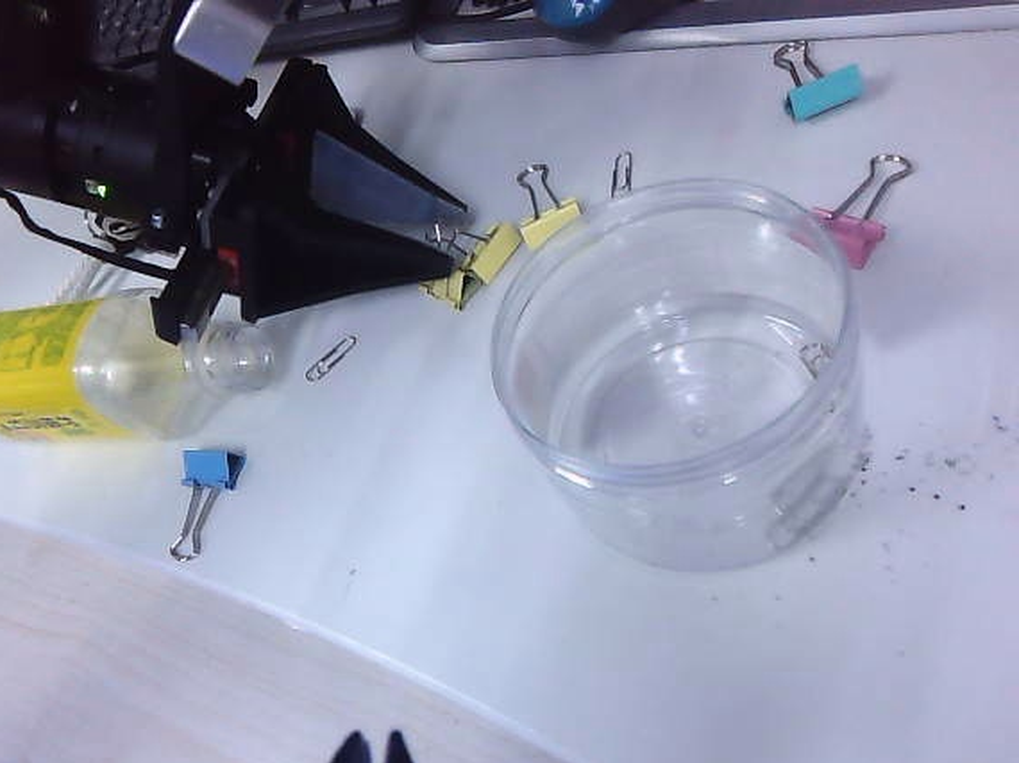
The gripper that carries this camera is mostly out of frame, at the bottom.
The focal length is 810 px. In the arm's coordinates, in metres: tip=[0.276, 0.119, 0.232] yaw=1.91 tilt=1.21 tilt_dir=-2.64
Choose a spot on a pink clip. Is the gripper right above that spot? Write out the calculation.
Pink clip: at (858, 236)
Where the gripper would land: below the image
Offset right in the image ≈ 0.095 m
Offset up in the image ≈ 0.191 m
Image right, in the arm's axes = (cos(yaw), sin(yaw)) = (cos(1.91), sin(1.91)) = (-0.333, 0.943)
Image up, in the arm's axes = (-sin(yaw), cos(yaw)) = (-0.943, -0.333)
Move = offset right × image right + offset up × image up = 0.095 × (-0.333, 0.943) + 0.191 × (-0.943, -0.333) = (-0.212, 0.026) m
New position = tip + move = (0.276, 0.119) + (-0.212, 0.026) = (0.064, 0.145) m
Length of the move = √((-0.212)² + 0.026²) = 0.214 m
Lined up (within 0.02 m)? 0.214 ≥ 0.02, so no
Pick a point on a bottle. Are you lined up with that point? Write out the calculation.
Bottle: at (59, 370)
Where the gripper would land: below the image
Offset right in the image ≈ -0.217 m
Offset up in the image ≈ 0.192 m
Image right, in the arm's axes = (cos(yaw), sin(yaw)) = (cos(1.91), sin(1.91)) = (-0.333, 0.943)
Image up, in the arm's axes = (-sin(yaw), cos(yaw)) = (-0.943, -0.333)
Move = offset right × image right + offset up × image up = -0.217 × (-0.333, 0.943) + 0.192 × (-0.943, -0.333) = (-0.109, -0.269) m
New position = tip + move = (0.276, 0.119) + (-0.109, -0.269) = (0.167, -0.150) m
Length of the move = √((-0.109)² + (-0.269)²) = 0.290 m
Lined up (within 0.02 m)? 0.290 ≥ 0.02, so no
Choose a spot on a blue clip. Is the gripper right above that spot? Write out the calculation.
Blue clip: at (837, 88)
Where the gripper would land: below the image
Offset right in the image ≈ 0.104 m
Offset up in the image ≈ 0.259 m
Image right, in the arm's axes = (cos(yaw), sin(yaw)) = (cos(1.91), sin(1.91)) = (-0.333, 0.943)
Image up, in the arm's axes = (-sin(yaw), cos(yaw)) = (-0.943, -0.333)
Move = offset right × image right + offset up × image up = 0.104 × (-0.333, 0.943) + 0.259 × (-0.943, -0.333) = (-0.279, 0.012) m
New position = tip + move = (0.276, 0.119) + (-0.279, 0.012) = (-0.003, 0.131) m
Length of the move = √((-0.279)² + 0.012²) = 0.279 m
Lined up (within 0.02 m)? 0.279 ≥ 0.02, so no
